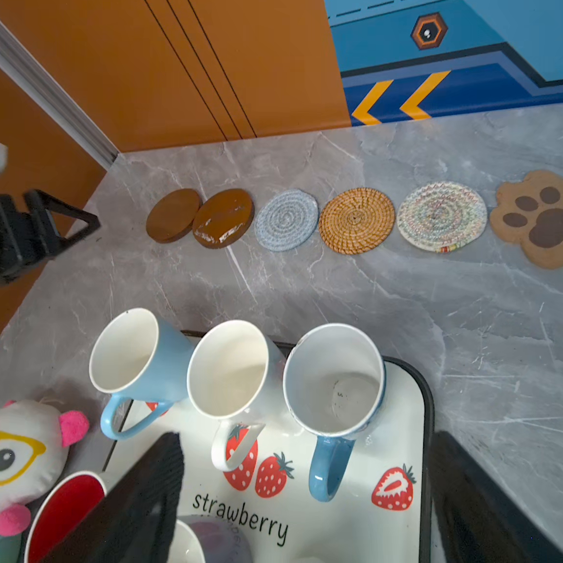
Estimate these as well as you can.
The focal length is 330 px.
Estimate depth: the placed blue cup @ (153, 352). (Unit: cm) It's roughly 32.3 centimetres from the lens.
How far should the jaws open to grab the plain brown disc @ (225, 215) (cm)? Just about 10.8 centimetres.
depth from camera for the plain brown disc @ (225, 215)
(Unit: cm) It's about 54.0 centimetres away.
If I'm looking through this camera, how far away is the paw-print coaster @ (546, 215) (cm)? I'd say 37.7 centimetres.
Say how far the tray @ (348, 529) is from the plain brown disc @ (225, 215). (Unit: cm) ~42.3 centimetres
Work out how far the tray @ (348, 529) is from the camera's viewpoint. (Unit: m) Around 0.292 metres.
